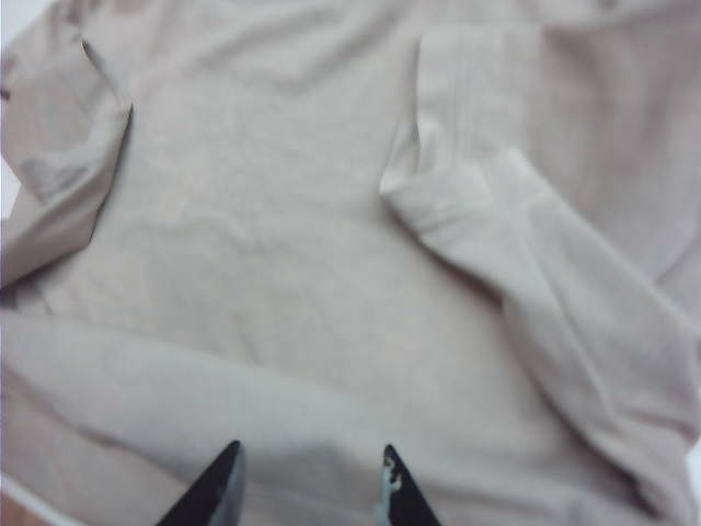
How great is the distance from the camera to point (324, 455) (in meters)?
0.272

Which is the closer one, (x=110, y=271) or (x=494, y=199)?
(x=494, y=199)

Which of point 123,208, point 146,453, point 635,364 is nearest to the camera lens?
point 635,364

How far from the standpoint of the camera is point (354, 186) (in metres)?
0.275

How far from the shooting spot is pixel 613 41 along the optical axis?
185 mm

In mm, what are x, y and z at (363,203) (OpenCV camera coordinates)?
(3, -32, 271)

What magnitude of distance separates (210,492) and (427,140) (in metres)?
0.208

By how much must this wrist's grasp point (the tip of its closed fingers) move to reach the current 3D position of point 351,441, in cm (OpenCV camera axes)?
(0.6, 5.8, 17.0)

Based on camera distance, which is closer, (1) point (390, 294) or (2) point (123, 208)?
(1) point (390, 294)

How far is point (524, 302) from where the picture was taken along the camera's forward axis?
0.629 ft

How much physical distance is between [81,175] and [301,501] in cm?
24.9

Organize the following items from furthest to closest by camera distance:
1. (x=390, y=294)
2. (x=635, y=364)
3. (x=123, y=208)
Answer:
(x=123, y=208), (x=390, y=294), (x=635, y=364)

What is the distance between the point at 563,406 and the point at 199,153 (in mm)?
257

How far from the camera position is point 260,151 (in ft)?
1.000

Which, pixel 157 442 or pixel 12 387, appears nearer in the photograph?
pixel 157 442

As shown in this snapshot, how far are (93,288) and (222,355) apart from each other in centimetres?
12.9

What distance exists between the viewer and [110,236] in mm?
358

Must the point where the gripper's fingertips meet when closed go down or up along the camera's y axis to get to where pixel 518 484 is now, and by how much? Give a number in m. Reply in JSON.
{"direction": "down", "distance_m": 0.064}

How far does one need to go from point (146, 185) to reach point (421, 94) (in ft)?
0.666

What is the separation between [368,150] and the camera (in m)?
0.272

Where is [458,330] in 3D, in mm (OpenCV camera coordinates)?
(50, 34, 243)

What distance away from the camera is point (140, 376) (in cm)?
32.4

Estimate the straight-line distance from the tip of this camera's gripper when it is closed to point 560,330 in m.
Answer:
0.123

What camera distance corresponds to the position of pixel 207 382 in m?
0.311

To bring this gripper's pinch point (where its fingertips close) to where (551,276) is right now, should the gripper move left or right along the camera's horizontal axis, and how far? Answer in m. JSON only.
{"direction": "right", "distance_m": 0.087}

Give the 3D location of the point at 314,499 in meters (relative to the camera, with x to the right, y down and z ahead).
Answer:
(-0.023, 0.129, 0.272)

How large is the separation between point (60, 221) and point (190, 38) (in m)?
0.152
